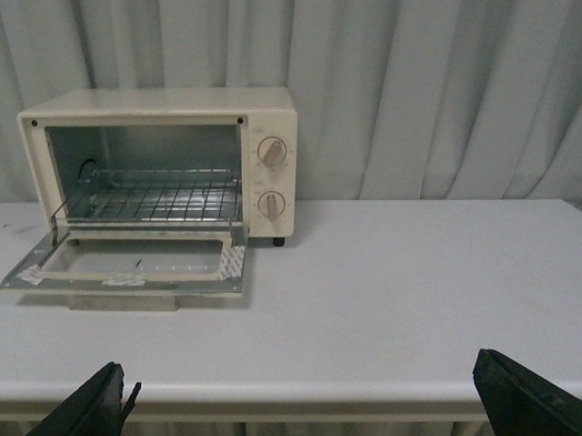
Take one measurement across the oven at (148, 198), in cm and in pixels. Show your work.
Physical size ≈ 35.9 cm
Edge pixels: (38, 198), (293, 198)
Size in pixels = 293 - 38 = 255 px
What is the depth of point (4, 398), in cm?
42.3
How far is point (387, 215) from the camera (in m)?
0.776
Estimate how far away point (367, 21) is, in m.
0.645
